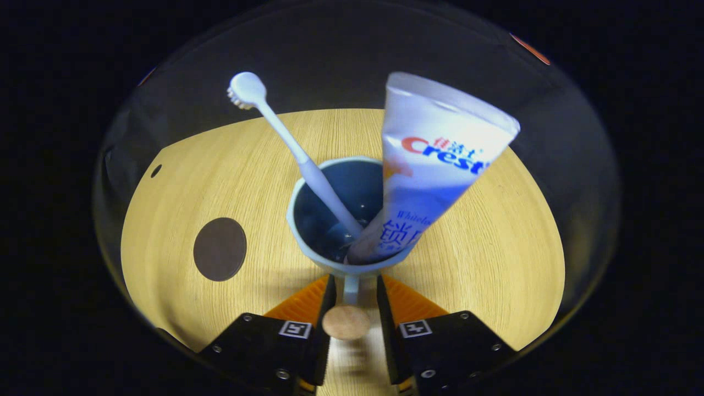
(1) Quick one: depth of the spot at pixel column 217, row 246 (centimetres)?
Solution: 15.3 centimetres.
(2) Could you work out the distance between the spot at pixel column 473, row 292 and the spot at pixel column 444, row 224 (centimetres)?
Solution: 9.9 centimetres.
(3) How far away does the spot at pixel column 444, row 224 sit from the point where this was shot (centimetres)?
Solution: 18.1 centimetres.
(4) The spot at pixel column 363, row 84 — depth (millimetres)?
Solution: 242 millimetres.
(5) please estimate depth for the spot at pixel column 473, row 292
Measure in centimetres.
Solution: 13.8 centimetres.
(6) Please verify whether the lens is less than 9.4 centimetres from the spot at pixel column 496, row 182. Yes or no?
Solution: No.
